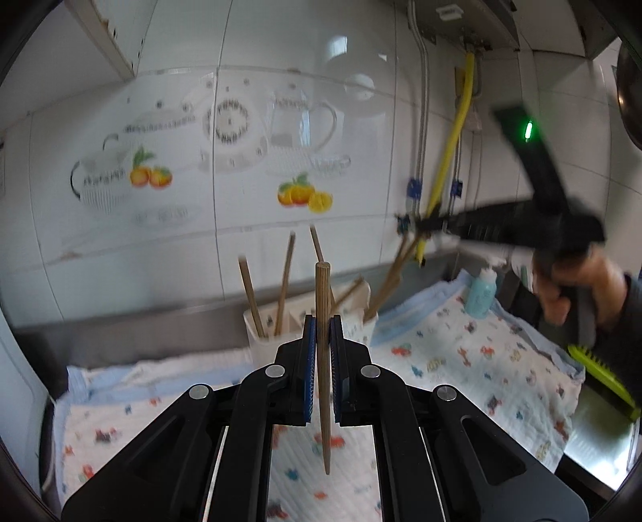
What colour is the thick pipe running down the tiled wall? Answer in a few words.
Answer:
Bright yellow
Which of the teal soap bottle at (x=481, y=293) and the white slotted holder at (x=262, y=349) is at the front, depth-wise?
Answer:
The white slotted holder is the nearer one.
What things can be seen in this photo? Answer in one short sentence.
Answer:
The photo shows a black gripper holding a wooden stick, a white holder with more sticks, a patterned cloth, a small bottle, a yellow pipe, a tiled wall and a hand holding a black device.
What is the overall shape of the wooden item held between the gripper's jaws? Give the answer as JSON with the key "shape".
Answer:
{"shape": "long, thin and tapered"}
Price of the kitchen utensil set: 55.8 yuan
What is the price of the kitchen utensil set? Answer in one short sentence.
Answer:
The kitchen utensil set costs 55.8 yuan.
